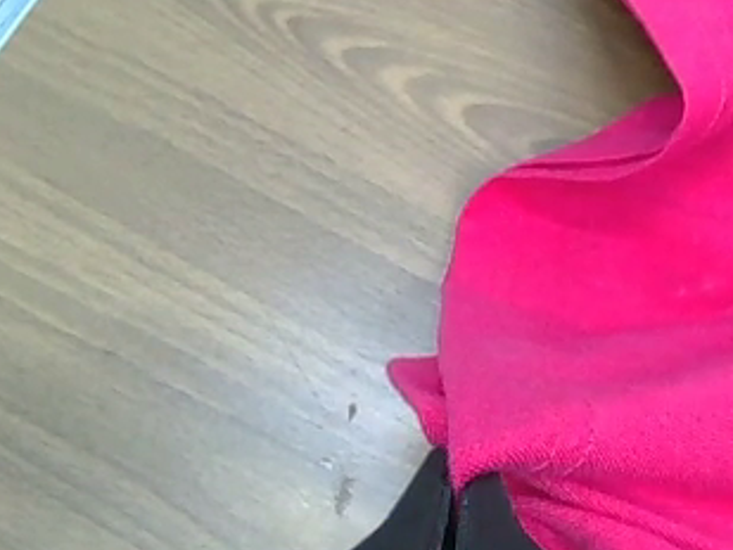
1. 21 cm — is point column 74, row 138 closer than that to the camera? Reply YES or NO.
NO
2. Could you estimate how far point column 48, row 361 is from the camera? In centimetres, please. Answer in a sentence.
Point column 48, row 361 has a depth from the camera of 29.7 cm.
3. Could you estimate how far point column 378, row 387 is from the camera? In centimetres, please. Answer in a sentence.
Measured from the camera, point column 378, row 387 is 28.7 cm away.
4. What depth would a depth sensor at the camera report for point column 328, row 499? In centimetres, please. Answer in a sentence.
The distance from the camera to point column 328, row 499 comes out to 27.9 cm.
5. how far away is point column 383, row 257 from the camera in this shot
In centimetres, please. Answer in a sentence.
Point column 383, row 257 sits 29.9 cm from the camera.
